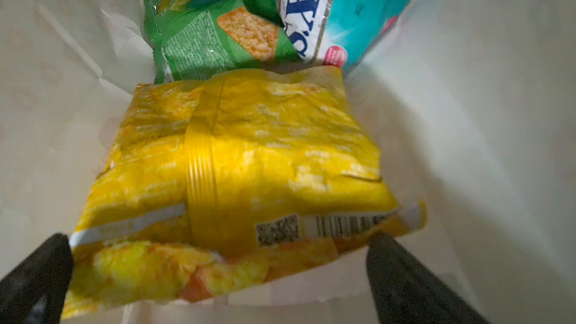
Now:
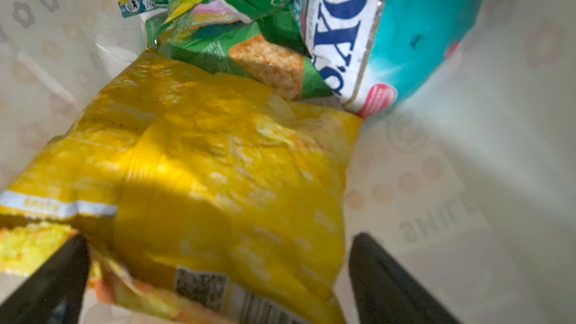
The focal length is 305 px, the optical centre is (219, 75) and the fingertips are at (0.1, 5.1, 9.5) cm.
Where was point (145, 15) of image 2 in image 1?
out of view
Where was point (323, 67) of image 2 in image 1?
[292, 33]
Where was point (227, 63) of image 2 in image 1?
[215, 29]
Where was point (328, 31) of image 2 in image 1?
[297, 2]
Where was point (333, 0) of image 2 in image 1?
out of view
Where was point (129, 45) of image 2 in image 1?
[129, 14]
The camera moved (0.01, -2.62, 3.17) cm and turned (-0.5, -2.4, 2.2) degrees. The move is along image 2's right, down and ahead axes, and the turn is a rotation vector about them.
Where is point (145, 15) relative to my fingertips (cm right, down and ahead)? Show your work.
In image 1: out of view, so can't triangulate
Depth ~ 23.8 cm
Right of the camera ~ -5.7 cm
Down from the camera ~ -4.4 cm
Offset = (right, down, depth) - fingertips = (-5.7, -4.4, 23.8) - (0.1, 5.1, 9.5) = (-5.8, -9.5, 14.3) cm
Between the fingers? no
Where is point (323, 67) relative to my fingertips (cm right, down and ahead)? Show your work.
In image 1: (292, 33)
Lens distortion: small
With the camera's turn undone = (292, 33) rotated by (0.5, 2.4, -2.2) degrees = (304, 27)
Disparity in y = 27 - 67 = -40 px
Pixels from centre = 27 - 75 = -48 px
Depth = (focal length * move down - pixels from centre * move ahead) / disparity = (305 * (-2.62) - (-48) * 3.17) / (-40) = (-799.1 - (-152.16)) / (-40) = -646.94 / (-40) = 16.2 cm
Right of the camera = (x - centre x) * depth / focal length = (323 - 219) * 16.2 / 305 = 5.5 cm
Down from the camera = (y - centre y) * depth / focal length = (67 - 75) * 16.2 / 305 = -0.4 cm
Offset = (right, down, depth) - fingertips = (5.5, -0.4, 16.2) - (0.1, 5.1, 9.5) = (5.4, -5.5, 6.7) cm
Between the fingers? no
